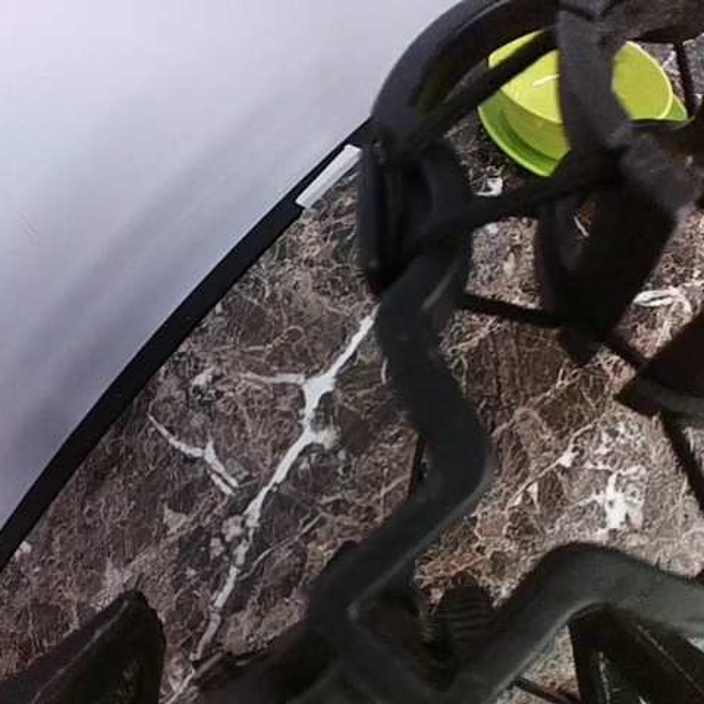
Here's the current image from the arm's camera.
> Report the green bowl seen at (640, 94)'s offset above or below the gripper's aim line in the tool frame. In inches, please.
The gripper should go 5.2 inches up.
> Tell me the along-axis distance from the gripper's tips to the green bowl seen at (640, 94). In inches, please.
It's 9.3 inches.
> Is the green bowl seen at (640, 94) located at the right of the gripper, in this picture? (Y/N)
Y
